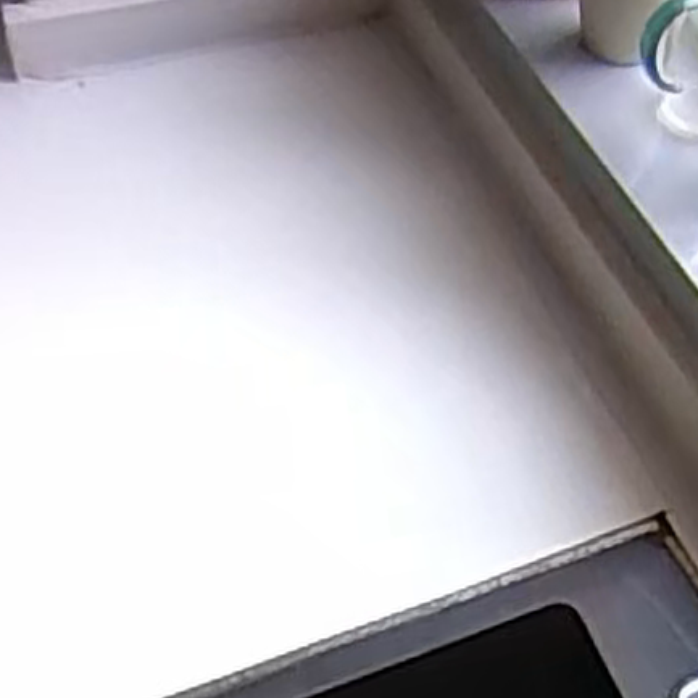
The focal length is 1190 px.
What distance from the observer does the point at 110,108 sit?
848 millimetres

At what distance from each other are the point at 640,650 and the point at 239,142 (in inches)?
16.85

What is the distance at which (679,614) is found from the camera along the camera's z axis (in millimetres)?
619

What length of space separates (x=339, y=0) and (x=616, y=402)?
39.2cm

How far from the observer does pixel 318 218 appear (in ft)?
2.634

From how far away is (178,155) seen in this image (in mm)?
825

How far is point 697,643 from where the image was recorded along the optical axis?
60.9 cm

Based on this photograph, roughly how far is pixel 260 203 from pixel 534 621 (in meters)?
0.338

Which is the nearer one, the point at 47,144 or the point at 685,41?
the point at 685,41

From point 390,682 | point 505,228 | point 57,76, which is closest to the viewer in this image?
point 390,682

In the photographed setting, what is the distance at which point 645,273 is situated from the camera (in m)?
0.699

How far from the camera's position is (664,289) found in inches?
27.06

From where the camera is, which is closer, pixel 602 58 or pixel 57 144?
pixel 602 58

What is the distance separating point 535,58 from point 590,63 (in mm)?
36

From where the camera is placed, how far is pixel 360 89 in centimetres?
85.8

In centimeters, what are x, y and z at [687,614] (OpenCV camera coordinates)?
(17.3, 13.5, 61.9)

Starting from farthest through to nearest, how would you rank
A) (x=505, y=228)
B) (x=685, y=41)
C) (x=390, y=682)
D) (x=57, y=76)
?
(x=57, y=76)
(x=505, y=228)
(x=685, y=41)
(x=390, y=682)

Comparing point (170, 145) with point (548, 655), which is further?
point (170, 145)

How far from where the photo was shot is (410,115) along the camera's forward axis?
0.847 meters

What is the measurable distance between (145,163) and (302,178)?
0.108 meters

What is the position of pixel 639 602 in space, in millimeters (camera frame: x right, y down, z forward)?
(150, 129, 626)

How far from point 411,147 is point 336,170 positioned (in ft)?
0.186

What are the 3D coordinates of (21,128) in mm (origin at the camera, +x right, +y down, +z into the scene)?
(-229, -156, 836)
